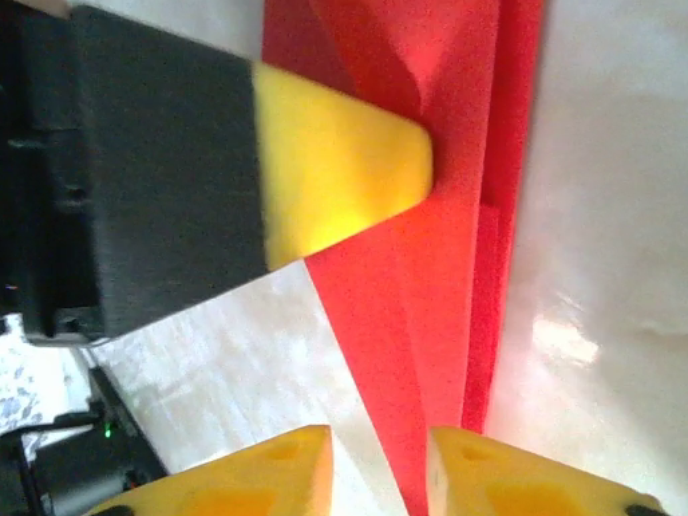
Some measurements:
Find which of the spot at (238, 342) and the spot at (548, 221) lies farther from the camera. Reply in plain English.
That's the spot at (238, 342).
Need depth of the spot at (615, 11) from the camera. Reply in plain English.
Depth: 8.1 centimeters.
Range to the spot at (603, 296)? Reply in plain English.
Roughly 9.2 centimeters from the viewpoint.
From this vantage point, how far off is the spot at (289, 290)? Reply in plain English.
Depth: 18.5 centimeters.
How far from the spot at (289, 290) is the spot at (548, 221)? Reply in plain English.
Around 10.6 centimeters.
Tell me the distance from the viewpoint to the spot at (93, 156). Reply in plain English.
Somewhere near 8.4 centimeters.
